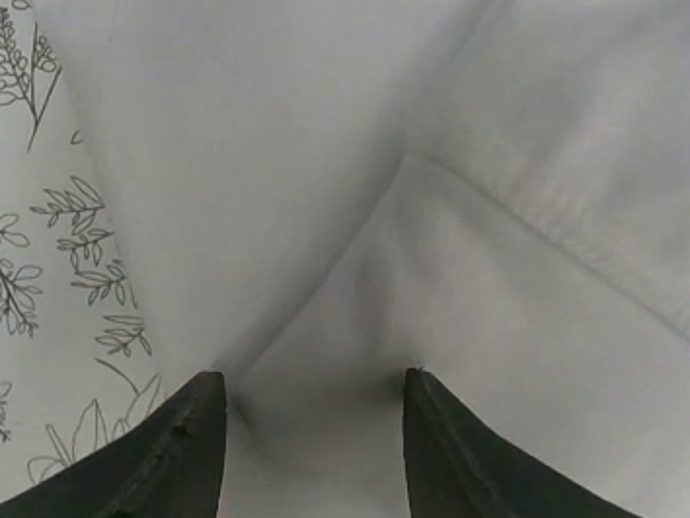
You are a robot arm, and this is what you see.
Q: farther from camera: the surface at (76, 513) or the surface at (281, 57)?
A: Probably the surface at (281, 57).
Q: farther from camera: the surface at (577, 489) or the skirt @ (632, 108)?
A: Probably the skirt @ (632, 108).
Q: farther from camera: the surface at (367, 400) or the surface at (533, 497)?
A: Probably the surface at (367, 400).
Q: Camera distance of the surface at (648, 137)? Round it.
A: 6in.
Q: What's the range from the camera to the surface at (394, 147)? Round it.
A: 6in from the camera.
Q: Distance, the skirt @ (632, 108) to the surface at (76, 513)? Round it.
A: About 5in.
